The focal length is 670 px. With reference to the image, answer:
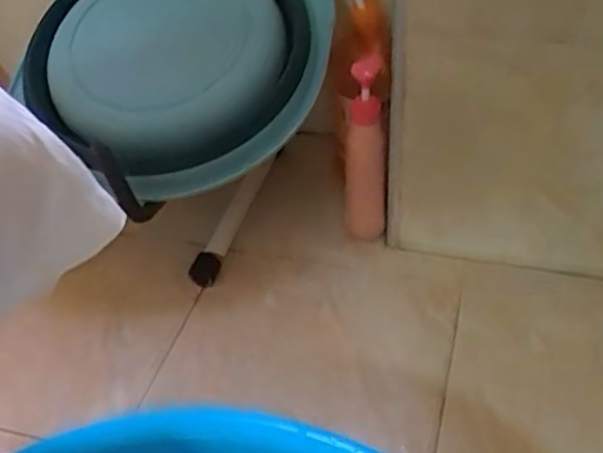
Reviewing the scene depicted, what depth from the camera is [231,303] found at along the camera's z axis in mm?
804

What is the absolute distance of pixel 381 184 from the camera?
2.573 feet

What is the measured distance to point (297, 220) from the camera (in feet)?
2.895

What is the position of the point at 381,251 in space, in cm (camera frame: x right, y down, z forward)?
(9.8, 3.1, 83.1)

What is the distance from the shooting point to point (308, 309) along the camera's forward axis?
0.780 metres

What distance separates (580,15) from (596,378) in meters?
0.356

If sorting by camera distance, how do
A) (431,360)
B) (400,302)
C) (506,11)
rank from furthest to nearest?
(400,302)
(431,360)
(506,11)

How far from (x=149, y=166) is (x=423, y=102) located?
0.960 feet

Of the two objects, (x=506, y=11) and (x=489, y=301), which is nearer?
(x=506, y=11)

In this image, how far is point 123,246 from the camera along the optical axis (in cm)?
88.9

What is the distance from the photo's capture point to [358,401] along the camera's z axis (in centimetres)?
67.4

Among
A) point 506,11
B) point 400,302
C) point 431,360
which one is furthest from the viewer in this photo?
point 400,302

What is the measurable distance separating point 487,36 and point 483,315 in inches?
11.76

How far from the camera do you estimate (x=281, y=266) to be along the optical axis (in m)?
0.833

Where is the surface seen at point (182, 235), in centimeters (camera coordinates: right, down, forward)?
(-15.7, 1.1, 89.2)

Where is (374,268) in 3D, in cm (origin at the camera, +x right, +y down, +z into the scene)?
(8.8, 5.0, 81.1)

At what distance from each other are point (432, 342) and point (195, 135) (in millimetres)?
331

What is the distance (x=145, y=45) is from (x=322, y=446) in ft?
1.676

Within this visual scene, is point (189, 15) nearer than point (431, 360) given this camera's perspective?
No

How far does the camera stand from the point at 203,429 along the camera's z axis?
0.463 m

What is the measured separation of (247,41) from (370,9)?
0.539 feet

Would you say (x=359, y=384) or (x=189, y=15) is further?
(x=189, y=15)

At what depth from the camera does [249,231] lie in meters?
0.876
